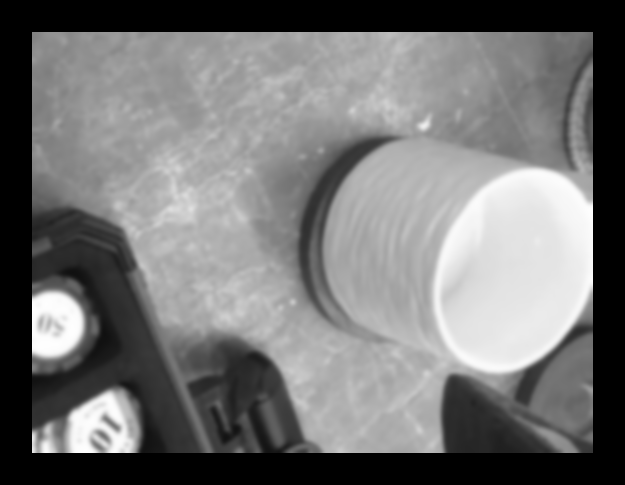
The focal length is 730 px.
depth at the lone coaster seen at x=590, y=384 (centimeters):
49.3
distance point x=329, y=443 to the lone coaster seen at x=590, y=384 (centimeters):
19.5
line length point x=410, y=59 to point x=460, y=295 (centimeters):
12.4
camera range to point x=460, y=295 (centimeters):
38.9
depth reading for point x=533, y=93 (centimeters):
43.6
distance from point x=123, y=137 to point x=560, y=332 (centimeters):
21.4
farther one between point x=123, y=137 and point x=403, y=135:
point x=403, y=135
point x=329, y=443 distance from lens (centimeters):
40.4
